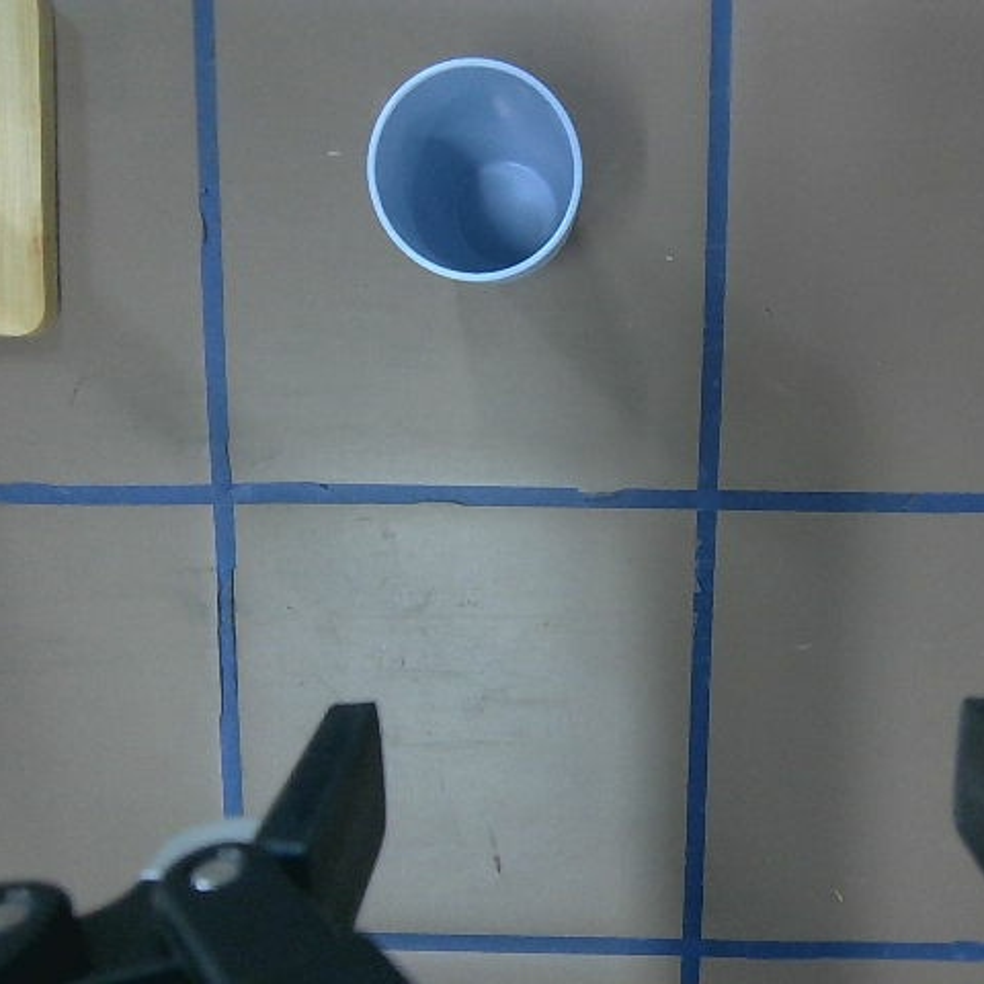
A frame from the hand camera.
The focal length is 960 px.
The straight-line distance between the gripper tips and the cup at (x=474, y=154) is 0.339m.
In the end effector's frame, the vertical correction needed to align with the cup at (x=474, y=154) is 0.129m up.
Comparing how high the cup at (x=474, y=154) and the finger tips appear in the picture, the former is higher.
